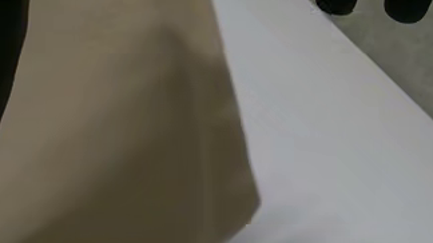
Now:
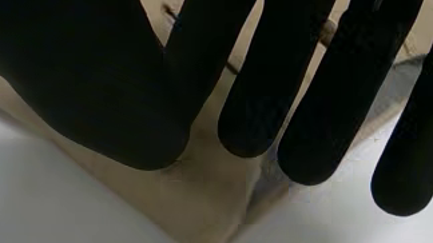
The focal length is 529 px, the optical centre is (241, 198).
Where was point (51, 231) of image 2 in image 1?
out of view
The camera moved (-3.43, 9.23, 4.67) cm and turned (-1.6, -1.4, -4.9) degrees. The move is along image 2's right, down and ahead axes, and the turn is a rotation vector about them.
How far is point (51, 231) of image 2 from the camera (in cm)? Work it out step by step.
Match in image 1: out of view, so can't triangulate
Estimated depth ≈ 12.2 cm
